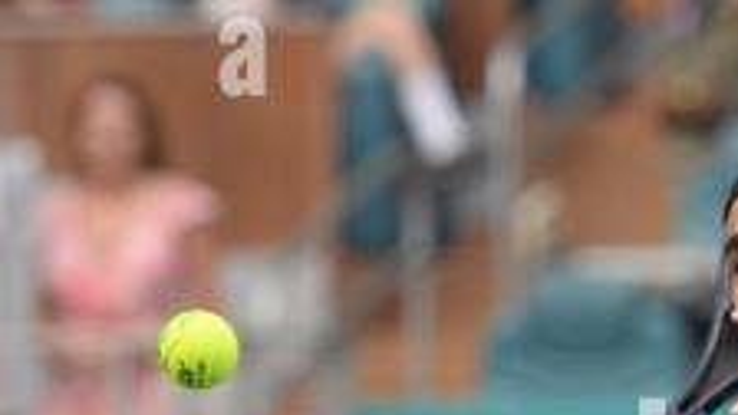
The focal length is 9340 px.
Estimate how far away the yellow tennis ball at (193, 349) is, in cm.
1002.3
